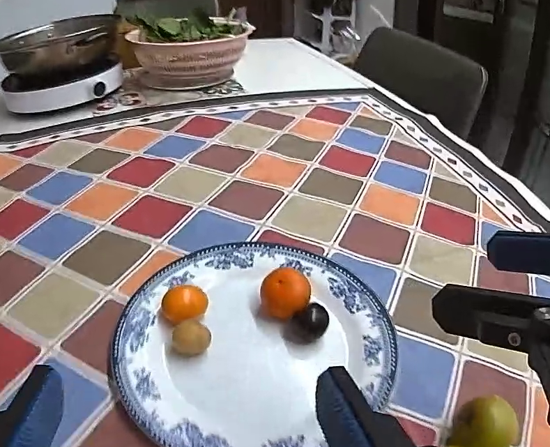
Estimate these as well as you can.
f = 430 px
direct distance the point at (406,234)–the point at (120,135) (cm) = 44
depth order the point at (120,135) vs the point at (528,57) - farther = point at (528,57)
the point at (431,39) z distance from camera (cm) = 186
